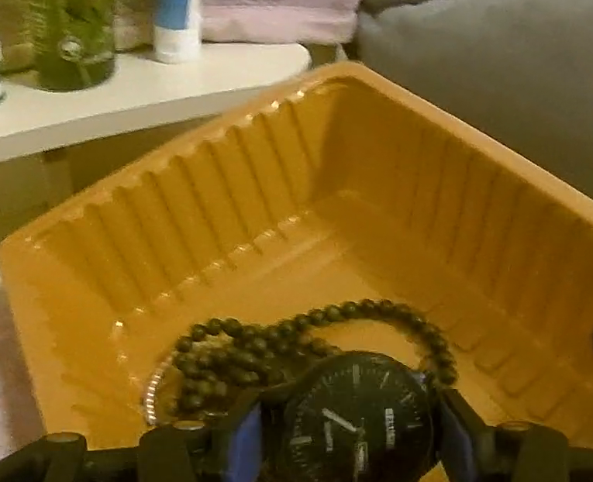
1. Need depth of the spot at pixel (518, 110) from the camera.
1: 168 millimeters
2: 305 millimeters
2
2. Need depth of the spot at pixel (158, 293) from the camera.
1: 201 millimeters
2: 294 millimeters
3: 431 millimeters
2
3. Need depth of the spot at pixel (372, 347) from the camera.
1: 607 millimeters
2: 385 millimeters
3: 244 millimeters
4: 155 millimeters
3
4. Need depth of the spot at pixel (556, 320) from the camera.
1: 220 millimeters
2: 138 millimeters
1
5. Need depth of the spot at pixel (370, 372) from the camera.
1: 188 millimeters
2: 130 millimeters
3: 90 millimeters
2
6. Need depth of the spot at pixel (181, 204) from the camera.
1: 285 millimeters
2: 463 millimeters
1
7. Please report the distance between the lens and the spot at pixel (176, 105).
1: 565 millimeters
2: 1099 millimeters
3: 150 millimeters
4: 291 millimeters
4
